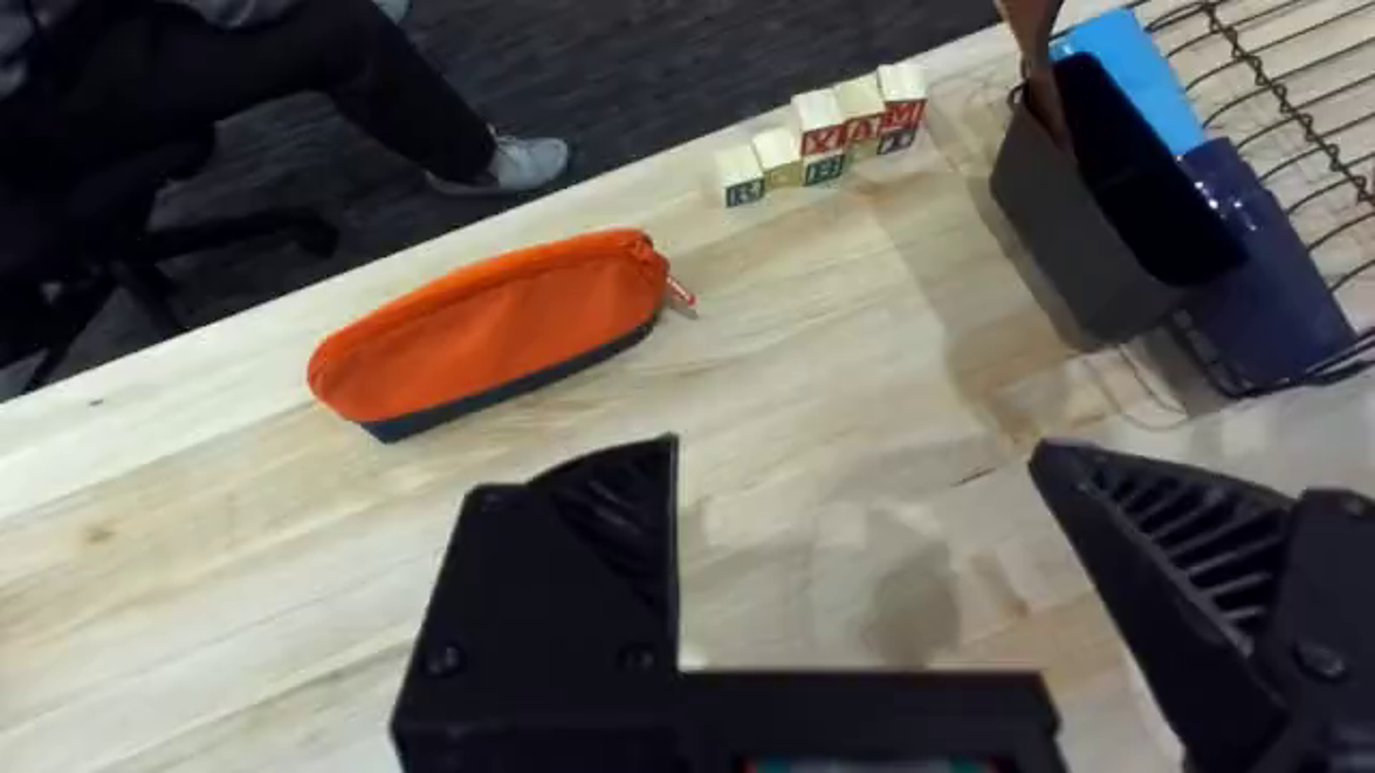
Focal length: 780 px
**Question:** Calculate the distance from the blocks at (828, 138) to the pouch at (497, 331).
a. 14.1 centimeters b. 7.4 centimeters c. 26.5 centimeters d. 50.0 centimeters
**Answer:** c.

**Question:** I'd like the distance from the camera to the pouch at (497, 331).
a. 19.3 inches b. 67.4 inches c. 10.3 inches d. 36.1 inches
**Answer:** a.

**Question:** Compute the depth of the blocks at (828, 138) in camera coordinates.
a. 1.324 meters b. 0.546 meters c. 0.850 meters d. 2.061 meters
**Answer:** b.

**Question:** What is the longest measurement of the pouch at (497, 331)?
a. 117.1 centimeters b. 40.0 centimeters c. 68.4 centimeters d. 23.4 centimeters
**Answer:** d.

